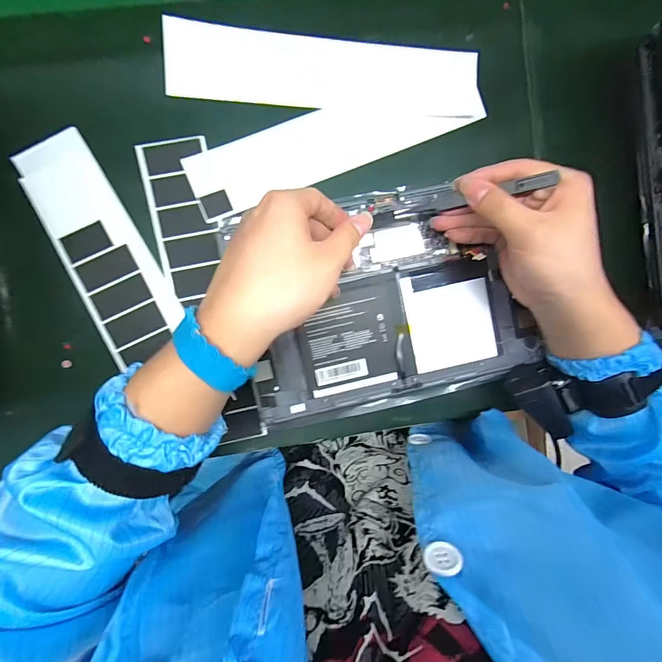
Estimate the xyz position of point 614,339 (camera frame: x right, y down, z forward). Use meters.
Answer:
(0.203, 0.006, 0.267)

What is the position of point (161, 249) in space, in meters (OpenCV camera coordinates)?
(-0.147, -0.071, 0.325)

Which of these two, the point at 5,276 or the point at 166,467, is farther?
the point at 5,276

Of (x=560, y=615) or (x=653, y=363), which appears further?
(x=653, y=363)

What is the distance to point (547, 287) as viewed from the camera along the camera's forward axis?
0.842 feet

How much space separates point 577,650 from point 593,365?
0.18 meters

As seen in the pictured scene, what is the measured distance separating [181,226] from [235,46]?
16.2cm

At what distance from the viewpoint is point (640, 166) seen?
0.33 meters

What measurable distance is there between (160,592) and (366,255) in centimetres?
27.1

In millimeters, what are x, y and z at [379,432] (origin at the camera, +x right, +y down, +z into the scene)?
(47, 100, 366)

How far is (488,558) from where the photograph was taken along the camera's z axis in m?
0.20

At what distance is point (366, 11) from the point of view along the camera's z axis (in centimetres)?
33.3

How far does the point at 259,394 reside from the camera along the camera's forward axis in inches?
12.34

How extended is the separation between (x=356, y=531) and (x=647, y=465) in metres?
0.23

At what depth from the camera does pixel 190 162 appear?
32.1 cm

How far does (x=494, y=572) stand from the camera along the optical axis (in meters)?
0.19

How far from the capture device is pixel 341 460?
336 millimetres

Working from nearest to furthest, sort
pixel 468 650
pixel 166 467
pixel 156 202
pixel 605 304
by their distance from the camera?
pixel 468 650
pixel 166 467
pixel 605 304
pixel 156 202

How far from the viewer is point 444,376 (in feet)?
1.07

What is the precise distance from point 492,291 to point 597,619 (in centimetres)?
23.2

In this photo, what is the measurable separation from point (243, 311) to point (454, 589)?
175 millimetres

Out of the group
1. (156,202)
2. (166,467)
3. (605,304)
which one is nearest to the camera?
(166,467)

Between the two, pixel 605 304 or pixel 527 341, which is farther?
pixel 527 341
